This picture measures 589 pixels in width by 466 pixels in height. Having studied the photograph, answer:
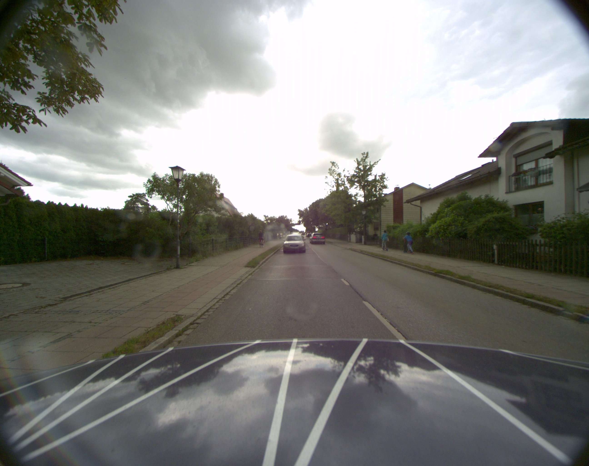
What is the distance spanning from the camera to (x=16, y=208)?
865 centimetres

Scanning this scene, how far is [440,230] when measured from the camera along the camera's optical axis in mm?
11327

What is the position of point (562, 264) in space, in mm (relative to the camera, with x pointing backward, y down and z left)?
(-6089, 866, -7861)

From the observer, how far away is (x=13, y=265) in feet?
27.1

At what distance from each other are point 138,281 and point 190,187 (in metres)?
5.10

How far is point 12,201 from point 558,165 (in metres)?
22.1

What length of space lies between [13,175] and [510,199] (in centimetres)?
2765

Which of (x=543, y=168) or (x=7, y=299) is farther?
(x=543, y=168)

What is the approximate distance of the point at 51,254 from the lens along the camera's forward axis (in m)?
9.58

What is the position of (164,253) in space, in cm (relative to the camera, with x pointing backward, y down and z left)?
(-1219, 107, 774)

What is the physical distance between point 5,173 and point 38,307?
13.1 metres

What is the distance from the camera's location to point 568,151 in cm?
851

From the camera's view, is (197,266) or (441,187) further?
(441,187)

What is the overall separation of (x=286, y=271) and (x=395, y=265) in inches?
207

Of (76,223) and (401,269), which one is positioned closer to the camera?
(401,269)

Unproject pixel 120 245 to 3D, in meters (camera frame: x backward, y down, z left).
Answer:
(-11.44, 0.54, 9.70)

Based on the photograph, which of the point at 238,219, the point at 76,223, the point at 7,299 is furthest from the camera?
the point at 238,219

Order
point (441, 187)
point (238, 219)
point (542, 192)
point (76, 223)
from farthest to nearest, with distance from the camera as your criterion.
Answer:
point (238, 219) > point (441, 187) > point (76, 223) > point (542, 192)

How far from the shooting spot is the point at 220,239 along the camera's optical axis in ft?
51.6

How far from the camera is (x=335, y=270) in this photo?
912 cm

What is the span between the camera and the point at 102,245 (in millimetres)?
11296

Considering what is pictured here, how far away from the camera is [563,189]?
924cm

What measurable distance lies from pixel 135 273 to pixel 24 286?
2.58 meters
